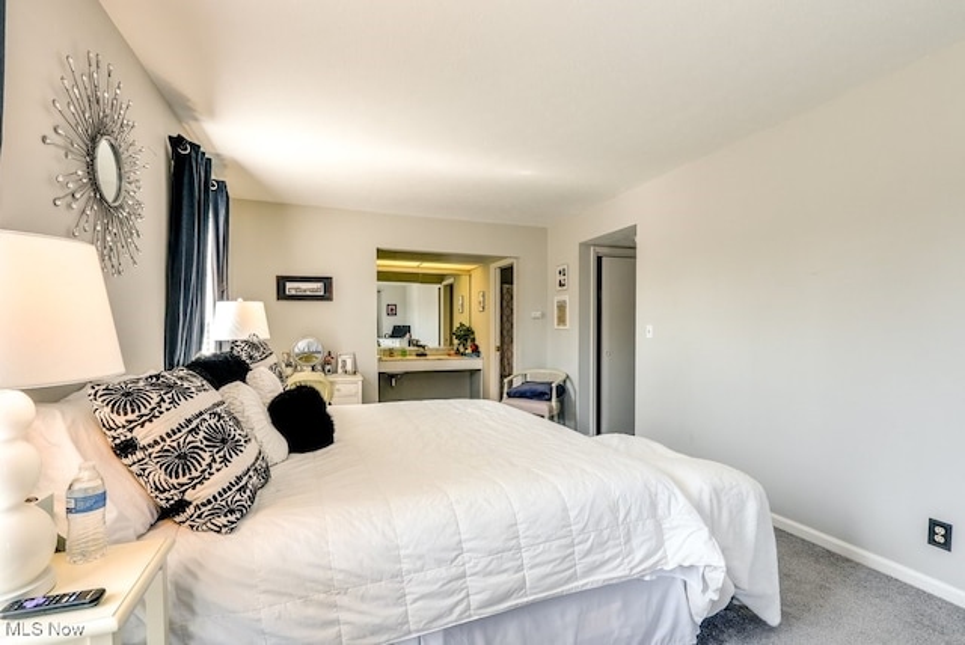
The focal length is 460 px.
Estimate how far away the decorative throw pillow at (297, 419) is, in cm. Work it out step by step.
Endpoints: (289, 388), (314, 451)
Real size ≈ 29.4 cm
Apparent size = sqrt((314 - 289)^2 + (451 - 388)^2) = 68 px
Depth = focal length * real size / apparent size = 460 * 29.4 / 68 = 198.9 cm
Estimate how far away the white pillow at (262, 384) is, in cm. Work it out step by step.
Endpoints: (252, 368), (275, 397)
Real size ≈ 17.4 cm
Apparent size = sqrt((275 - 252)^2 + (397 - 368)^2) = 37 px
Depth = focal length * real size / apparent size = 460 * 17.4 / 37 = 216.3 cm
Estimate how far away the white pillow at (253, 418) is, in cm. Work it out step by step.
Endpoints: (230, 383), (285, 459)
Real size ≈ 36.0 cm
Apparent size = sqrt((285 - 230)^2 + (459 - 383)^2) = 94 px
Depth = focal length * real size / apparent size = 460 * 36.0 / 94 = 176.2 cm
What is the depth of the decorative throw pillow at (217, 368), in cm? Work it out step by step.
Endpoints: (184, 366), (251, 369)
Real size ≈ 27.9 cm
Apparent size = sqrt((251 - 184)^2 + (369 - 366)^2) = 67 px
Depth = focal length * real size / apparent size = 460 * 27.9 / 67 = 191.6 cm
